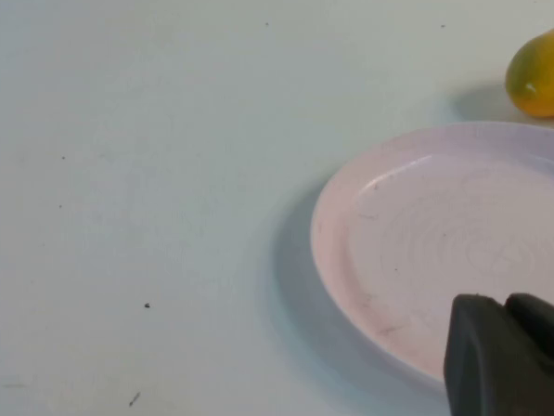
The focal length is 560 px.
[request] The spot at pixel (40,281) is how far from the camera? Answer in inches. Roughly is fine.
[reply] roughly 12 in
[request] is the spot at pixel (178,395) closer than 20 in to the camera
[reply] yes
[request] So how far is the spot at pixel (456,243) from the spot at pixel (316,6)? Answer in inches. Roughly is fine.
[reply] roughly 13 in
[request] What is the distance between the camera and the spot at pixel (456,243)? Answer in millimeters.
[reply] roughly 289 mm
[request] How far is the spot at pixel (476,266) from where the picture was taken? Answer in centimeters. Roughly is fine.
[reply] roughly 28 cm
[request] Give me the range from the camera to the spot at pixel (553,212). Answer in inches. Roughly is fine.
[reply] roughly 12 in
